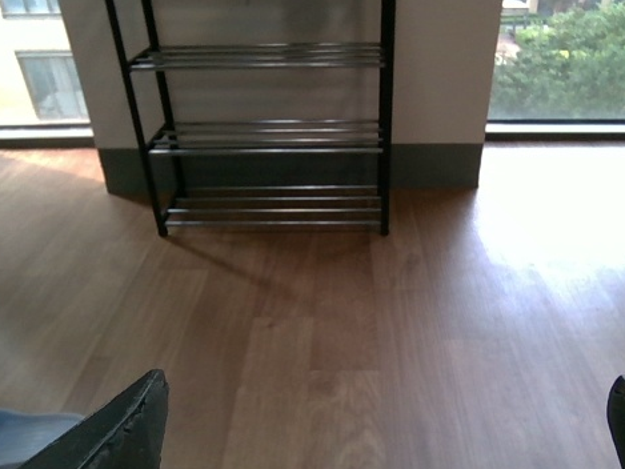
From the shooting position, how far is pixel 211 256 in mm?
1086

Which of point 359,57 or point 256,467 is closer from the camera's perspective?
point 256,467

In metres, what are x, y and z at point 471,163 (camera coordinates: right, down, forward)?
(0.382, -0.171, 1.270)

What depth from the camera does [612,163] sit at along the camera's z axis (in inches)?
55.04

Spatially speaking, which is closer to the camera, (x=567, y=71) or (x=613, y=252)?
(x=613, y=252)

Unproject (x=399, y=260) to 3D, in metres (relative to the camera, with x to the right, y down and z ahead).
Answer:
(0.171, 0.052, 1.037)

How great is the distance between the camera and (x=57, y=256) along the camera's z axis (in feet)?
3.668

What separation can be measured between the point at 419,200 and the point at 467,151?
0.544 ft

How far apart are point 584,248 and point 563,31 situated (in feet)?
2.482

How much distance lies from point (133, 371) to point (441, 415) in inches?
18.08

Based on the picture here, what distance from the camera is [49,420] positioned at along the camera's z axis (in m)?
0.685

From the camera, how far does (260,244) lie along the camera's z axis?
111.4 cm

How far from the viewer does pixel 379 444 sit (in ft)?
2.183

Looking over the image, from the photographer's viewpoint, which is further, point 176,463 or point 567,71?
point 567,71

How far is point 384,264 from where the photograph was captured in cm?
102.5

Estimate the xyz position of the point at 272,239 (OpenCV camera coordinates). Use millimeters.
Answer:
(-83, 11, 1134)

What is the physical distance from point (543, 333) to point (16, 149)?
159.7 cm

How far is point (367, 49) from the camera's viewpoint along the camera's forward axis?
3.691ft

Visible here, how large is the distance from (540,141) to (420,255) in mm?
755

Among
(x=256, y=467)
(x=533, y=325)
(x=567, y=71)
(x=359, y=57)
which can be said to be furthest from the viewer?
(x=567, y=71)

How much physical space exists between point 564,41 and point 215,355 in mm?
1313

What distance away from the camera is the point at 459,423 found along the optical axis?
68.5 centimetres

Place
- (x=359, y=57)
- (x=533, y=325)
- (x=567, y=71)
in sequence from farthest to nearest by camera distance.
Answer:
(x=567, y=71)
(x=359, y=57)
(x=533, y=325)
